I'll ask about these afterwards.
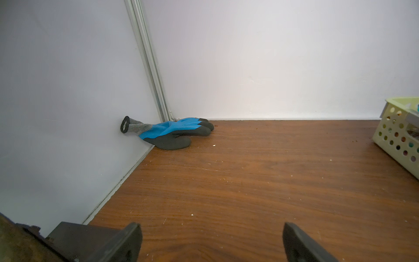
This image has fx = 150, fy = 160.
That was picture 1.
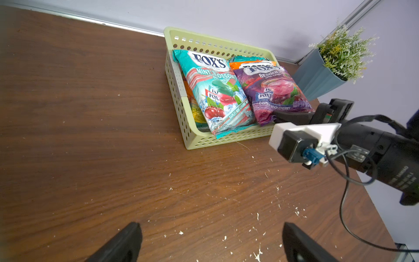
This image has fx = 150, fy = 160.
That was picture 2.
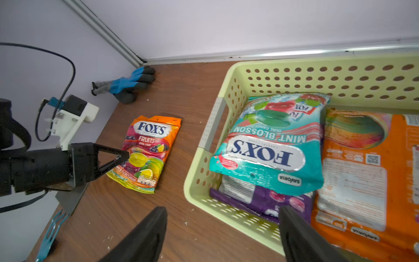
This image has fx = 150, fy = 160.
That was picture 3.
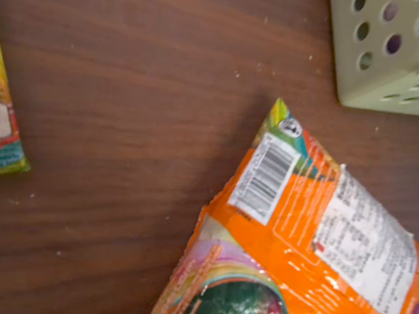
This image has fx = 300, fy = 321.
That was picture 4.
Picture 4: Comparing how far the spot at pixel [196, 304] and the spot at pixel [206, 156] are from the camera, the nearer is the spot at pixel [196, 304].
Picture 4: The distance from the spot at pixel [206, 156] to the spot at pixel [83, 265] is 0.07m.
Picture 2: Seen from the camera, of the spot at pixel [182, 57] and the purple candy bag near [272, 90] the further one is the purple candy bag near [272, 90].
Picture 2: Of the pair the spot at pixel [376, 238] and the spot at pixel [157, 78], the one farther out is the spot at pixel [376, 238].
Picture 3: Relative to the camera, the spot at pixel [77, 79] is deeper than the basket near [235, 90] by 0.24m.
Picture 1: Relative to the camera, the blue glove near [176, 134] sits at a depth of 0.40m.
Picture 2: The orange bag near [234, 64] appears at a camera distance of 0.33m.
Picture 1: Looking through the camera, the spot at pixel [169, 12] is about 0.40m away.
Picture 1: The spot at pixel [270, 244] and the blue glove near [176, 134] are 0.30m apart.
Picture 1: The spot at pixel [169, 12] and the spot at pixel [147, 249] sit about 0.50m from each other.
